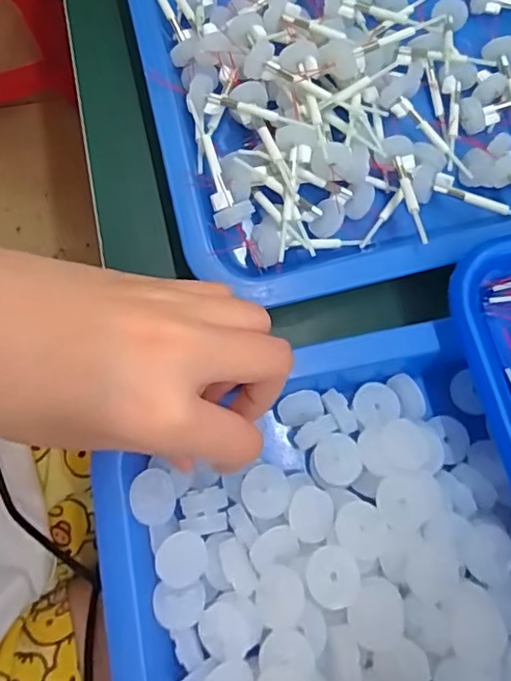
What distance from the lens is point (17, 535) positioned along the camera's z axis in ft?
1.467

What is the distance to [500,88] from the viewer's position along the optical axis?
1.033 feet

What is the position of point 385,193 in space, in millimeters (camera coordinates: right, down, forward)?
(72, -88, 314)

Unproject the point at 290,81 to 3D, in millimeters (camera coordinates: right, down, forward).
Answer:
(18, -140, 278)

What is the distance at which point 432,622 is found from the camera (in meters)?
0.273

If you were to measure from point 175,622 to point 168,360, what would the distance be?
0.119m

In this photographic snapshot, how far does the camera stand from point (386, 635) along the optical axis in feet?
0.879

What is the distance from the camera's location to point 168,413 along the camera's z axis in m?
0.199

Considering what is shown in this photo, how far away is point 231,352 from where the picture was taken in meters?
0.220

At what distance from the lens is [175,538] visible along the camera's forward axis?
268mm

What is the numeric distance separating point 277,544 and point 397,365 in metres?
0.095

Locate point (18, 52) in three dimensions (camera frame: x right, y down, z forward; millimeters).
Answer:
(-526, -645, 1120)

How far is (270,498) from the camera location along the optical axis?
0.913 ft

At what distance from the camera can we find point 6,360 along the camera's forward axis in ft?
0.631

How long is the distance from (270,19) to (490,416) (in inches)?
9.34
